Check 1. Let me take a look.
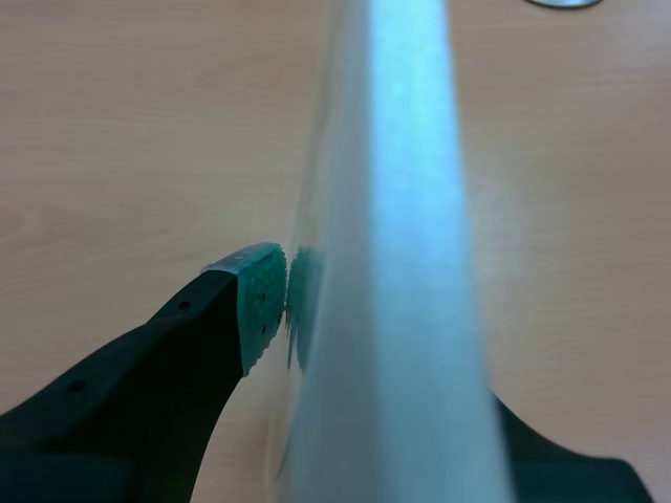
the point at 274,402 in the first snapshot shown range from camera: 0.177 m.
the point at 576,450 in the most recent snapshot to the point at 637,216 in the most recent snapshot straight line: 0.133 m.
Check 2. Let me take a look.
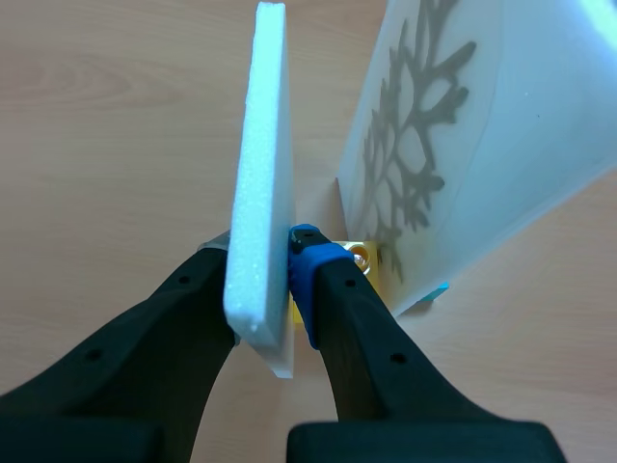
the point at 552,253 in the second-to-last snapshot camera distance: 0.213 m.
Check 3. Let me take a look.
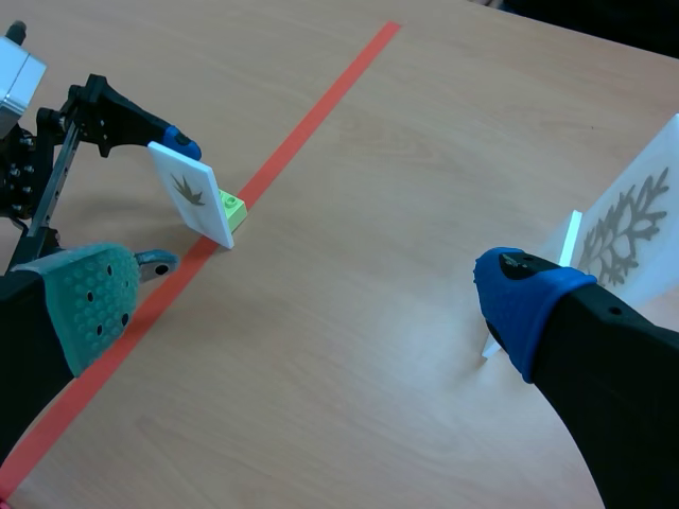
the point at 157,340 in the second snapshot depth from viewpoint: 0.074 m.
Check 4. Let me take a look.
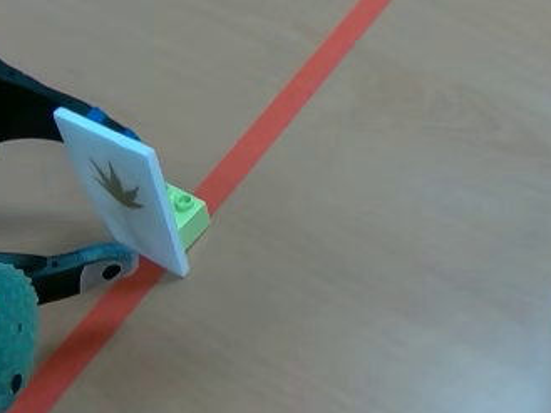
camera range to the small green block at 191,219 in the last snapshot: 0.378 m.
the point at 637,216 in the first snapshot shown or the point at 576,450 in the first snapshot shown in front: The point at 576,450 in the first snapshot shown.
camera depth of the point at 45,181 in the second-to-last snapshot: 0.266 m.
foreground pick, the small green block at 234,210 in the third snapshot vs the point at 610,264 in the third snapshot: The point at 610,264 in the third snapshot.
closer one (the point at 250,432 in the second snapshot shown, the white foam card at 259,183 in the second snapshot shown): The white foam card at 259,183 in the second snapshot shown.
